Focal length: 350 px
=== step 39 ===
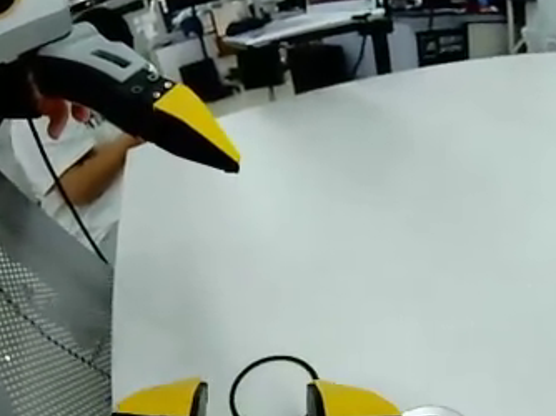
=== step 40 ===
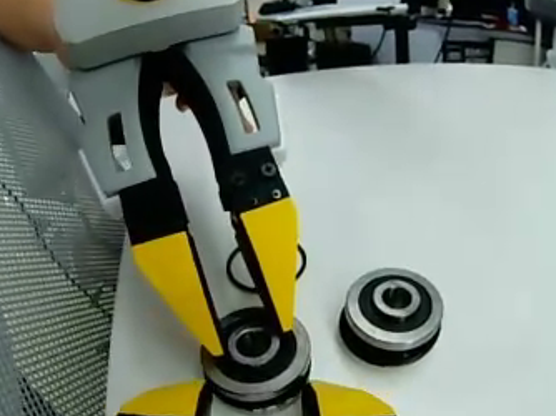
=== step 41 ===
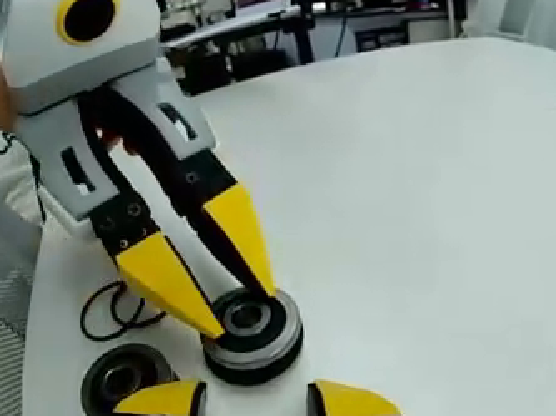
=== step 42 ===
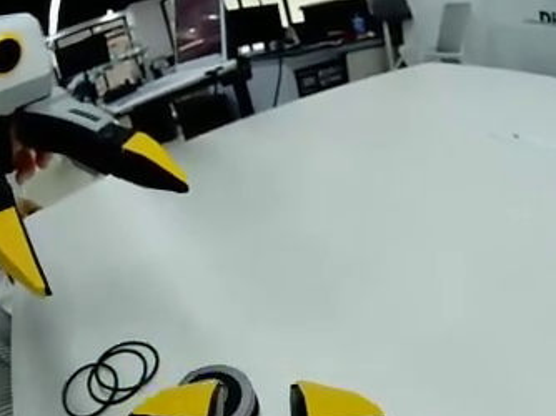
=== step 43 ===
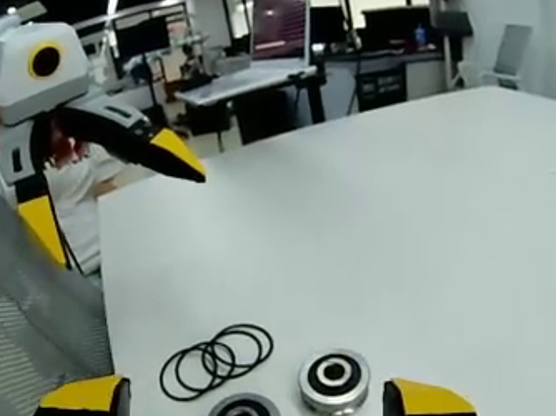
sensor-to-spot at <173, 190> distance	513 millimetres
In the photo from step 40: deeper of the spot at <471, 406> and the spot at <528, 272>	the spot at <528, 272>
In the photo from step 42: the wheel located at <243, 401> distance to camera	142 millimetres
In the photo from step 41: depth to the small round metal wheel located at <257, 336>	127 millimetres
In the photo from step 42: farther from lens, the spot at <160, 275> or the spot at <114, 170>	the spot at <160, 275>
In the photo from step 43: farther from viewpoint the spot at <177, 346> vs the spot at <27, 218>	the spot at <177, 346>
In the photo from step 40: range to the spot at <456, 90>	437 millimetres
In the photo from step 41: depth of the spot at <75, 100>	140 millimetres
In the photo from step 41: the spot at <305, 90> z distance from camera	466 millimetres
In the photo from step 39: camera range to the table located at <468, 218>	226 millimetres
